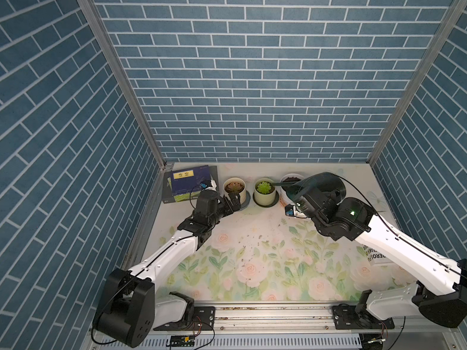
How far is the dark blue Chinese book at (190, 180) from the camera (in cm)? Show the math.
Edge pixels: (171, 183), (210, 176)
True size ≈ 18.2 cm
Size in the image = √((210 − 171)² + (183 − 176)²) = 40 px
Focal length ≈ 220 px
Depth = focal length × true size ÷ size in the image = 220 × 18.2 ÷ 40 = 100.1 cm
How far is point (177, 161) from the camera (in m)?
1.271
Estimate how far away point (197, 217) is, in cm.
65.7
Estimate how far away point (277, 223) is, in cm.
99.4
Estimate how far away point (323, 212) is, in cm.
50.3
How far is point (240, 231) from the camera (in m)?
0.971
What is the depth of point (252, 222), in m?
0.999
